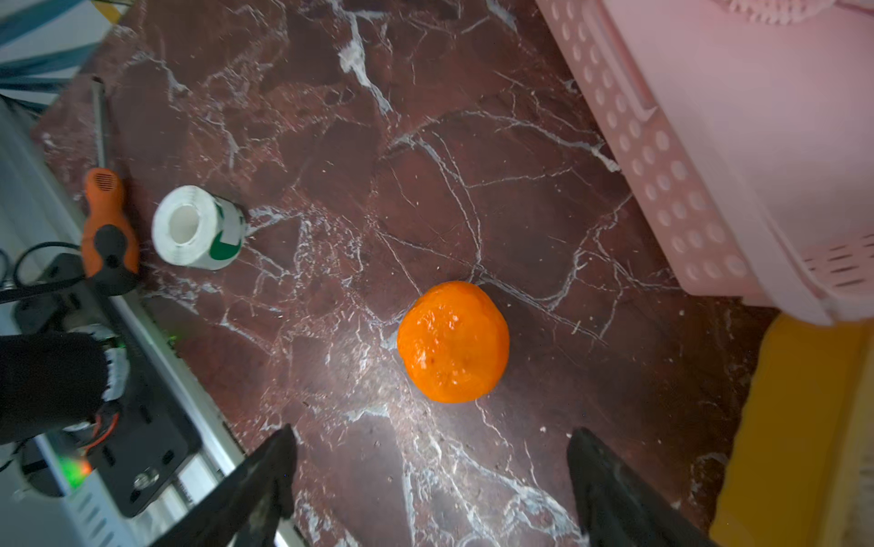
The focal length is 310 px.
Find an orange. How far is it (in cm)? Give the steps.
Location: (453, 333)
Endpoints: (410, 377), (498, 311)
Size in the image = sqrt((498 - 410)^2 + (377 - 311)^2) = 110 px
True size ≈ 5.9 cm
Depth = focal length * true size / size in the image = 310 * 5.9 / 110 = 16.6 cm
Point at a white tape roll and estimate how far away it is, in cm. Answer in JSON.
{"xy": [198, 224], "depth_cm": 21.6}
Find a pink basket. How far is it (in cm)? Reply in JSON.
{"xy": [733, 107], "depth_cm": 18.4}
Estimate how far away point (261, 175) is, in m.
0.243
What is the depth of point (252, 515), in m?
0.075
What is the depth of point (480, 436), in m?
0.192
